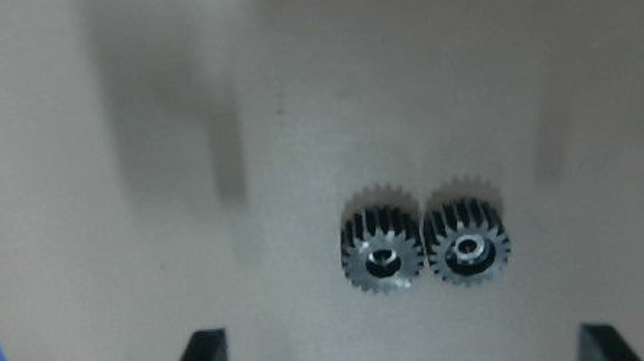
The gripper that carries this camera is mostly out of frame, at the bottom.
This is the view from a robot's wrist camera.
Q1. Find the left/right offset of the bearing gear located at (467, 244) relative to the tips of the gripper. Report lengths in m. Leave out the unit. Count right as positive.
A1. 0.020

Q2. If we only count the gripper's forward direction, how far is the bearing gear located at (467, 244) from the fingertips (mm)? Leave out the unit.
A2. 22

